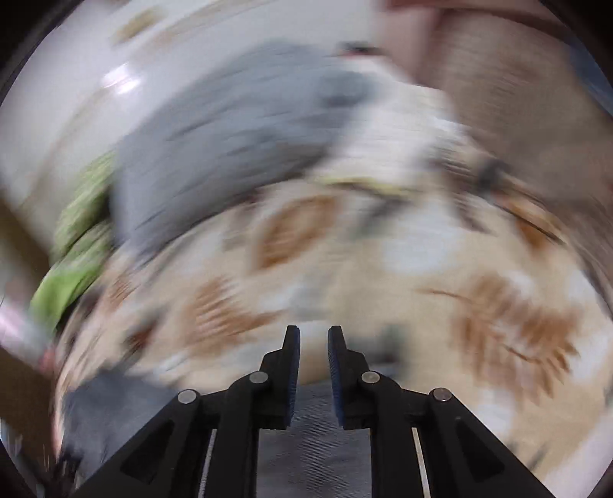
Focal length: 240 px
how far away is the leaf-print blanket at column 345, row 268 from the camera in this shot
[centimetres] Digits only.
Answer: 24.0
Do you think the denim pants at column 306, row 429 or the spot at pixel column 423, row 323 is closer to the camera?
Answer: denim pants at column 306, row 429
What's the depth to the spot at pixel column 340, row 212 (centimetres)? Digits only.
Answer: 32.9
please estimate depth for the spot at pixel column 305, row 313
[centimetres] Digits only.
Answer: 22.2
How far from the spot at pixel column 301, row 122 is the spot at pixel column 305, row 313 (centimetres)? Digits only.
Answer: 29.3
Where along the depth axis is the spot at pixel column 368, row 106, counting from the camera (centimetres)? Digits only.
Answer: 30.8
